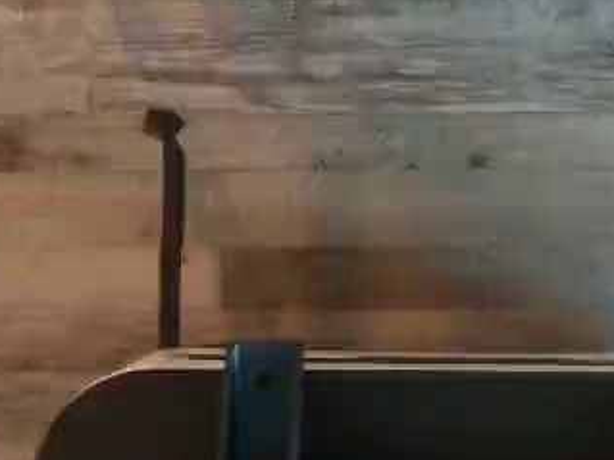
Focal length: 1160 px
Prompt: Looking from the camera, how much further away is point column 162, row 51 than point column 611, row 422 (inches)?
Response: 13.9 in

Prompt: Please report the distance between the lens and point column 216, row 212. Give it in inches.
Response: 39.7 in

Prompt: What's the depth of point column 393, row 318 in this frame (inches)?
Response: 39.1 in

Prompt: Determine whether point column 281, row 414 is located at a distance greater than 20 in from the camera.
Response: yes

Prompt: depth from camera for point column 303, row 168
Give it in inches.
Response: 39.4 in

Prompt: Kindly provide the distance between point column 216, row 212 and point column 162, row 51. Give it in inches.
Response: 5.8 in

Prompt: How far is it from point column 222, row 385 over to point column 393, row 318 (inches)?
Response: 14.3 in

